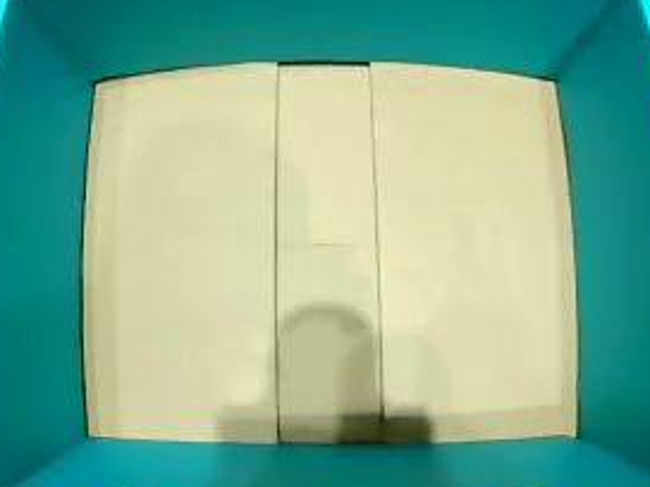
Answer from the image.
- How far is the spot at pixel (273,153) from me, looking through this camera? [cm] Round it. Use a full sentence.
- The photo places the spot at pixel (273,153) at a depth of 34 centimeters.
- How much extra distance from the camera does the spot at pixel (452,337) have compared with the spot at pixel (617,342)? [cm] Round it. Use a full sentence.
- The camera's distance to the spot at pixel (452,337) is greater than its distance to the spot at pixel (617,342) by 5 centimeters.
- Find the depth of the cardboard floor located at (323,244). [cm] Round it. Use a full sentence.
- Looking through the camera, the cardboard floor located at (323,244) is about 34 centimeters away.
- What's the depth to the spot at pixel (197,282)? [cm] Round it. Use a full sentence.
- The distance between the lens and the spot at pixel (197,282) is 33 centimeters.
- From the camera, how far is the spot at pixel (82,125)? [cm] Round it. Use a full sentence.
- Along the camera's viewing axis, the spot at pixel (82,125) is 34 centimeters out.
- Say the depth of the spot at pixel (531,349). [cm] Round it. Use a full sentence.
- The spot at pixel (531,349) appears at a camera distance of 32 centimeters.
- Determine whether the spot at pixel (507,79) is positioned at a distance of less than 82 centimeters from the camera. (Y/N)
- Y
